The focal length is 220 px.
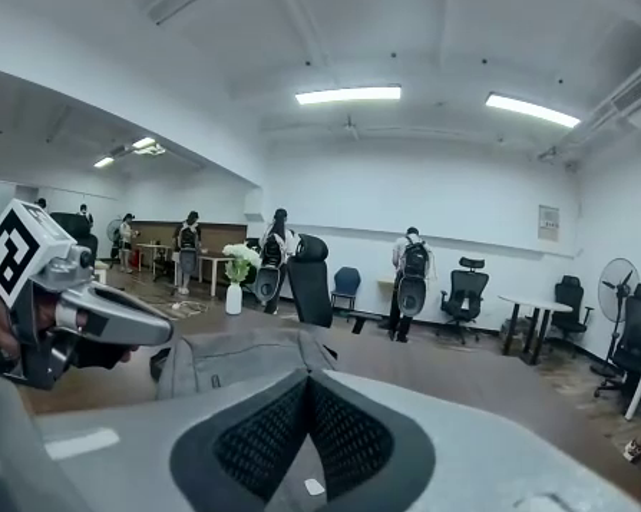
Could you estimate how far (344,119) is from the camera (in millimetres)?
2921

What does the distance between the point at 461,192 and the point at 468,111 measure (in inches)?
44.71

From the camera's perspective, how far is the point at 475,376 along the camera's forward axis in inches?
18.63

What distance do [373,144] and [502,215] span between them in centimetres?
219.8

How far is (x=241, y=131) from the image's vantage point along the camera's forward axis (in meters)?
2.882

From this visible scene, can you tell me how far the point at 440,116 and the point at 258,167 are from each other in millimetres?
2898

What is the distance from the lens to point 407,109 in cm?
259.2

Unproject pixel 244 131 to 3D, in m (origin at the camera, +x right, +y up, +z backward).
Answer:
(-1.135, 1.907, -2.944)

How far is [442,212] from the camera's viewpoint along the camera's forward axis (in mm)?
2900

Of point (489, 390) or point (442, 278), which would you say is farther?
point (442, 278)

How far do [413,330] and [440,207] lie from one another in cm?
180.8

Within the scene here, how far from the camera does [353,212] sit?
10.762 feet

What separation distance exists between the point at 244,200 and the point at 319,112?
1922mm

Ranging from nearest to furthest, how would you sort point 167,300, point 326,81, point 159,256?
point 326,81 → point 167,300 → point 159,256

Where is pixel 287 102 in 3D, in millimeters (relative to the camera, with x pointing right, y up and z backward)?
(-449, 2195, -2725)

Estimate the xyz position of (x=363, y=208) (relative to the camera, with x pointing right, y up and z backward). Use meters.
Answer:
(0.653, 0.719, -3.236)

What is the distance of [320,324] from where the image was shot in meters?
1.239

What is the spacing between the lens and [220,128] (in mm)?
2483

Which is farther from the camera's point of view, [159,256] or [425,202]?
[159,256]

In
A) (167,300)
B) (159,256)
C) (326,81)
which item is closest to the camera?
(326,81)

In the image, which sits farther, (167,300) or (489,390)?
(167,300)

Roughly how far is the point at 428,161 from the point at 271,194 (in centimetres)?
256.4

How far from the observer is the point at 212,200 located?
388.3 cm
